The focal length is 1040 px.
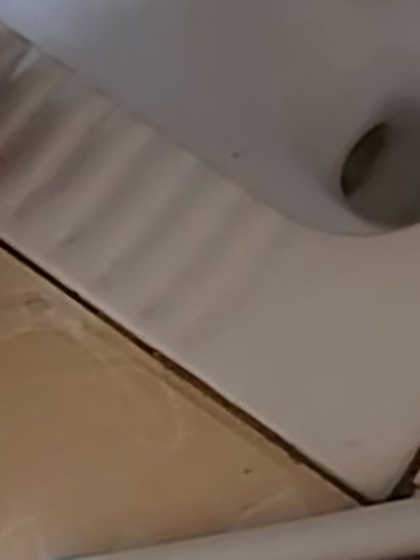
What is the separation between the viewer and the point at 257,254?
0.58m

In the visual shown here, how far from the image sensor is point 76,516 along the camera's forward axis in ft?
1.82

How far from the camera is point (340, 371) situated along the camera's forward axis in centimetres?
56.0

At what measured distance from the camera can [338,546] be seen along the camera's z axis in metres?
0.52

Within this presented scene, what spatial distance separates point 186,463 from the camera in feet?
1.83

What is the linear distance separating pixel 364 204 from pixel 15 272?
0.29 m

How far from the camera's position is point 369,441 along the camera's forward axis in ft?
1.80

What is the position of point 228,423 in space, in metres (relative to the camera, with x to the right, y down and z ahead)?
(0.010, 0.076, 0.561)

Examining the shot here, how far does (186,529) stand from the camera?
1.793 ft

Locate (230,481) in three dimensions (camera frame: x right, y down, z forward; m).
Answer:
(0.011, 0.106, 0.554)

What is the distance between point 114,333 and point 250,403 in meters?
0.08

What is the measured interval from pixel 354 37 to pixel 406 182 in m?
0.12

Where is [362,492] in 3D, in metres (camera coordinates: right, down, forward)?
(0.080, 0.112, 0.547)

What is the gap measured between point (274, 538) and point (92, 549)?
0.10 meters

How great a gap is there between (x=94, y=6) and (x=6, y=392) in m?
0.33

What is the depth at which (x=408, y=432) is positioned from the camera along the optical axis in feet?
1.81

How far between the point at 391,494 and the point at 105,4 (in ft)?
1.41

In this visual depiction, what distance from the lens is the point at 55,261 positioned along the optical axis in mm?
593
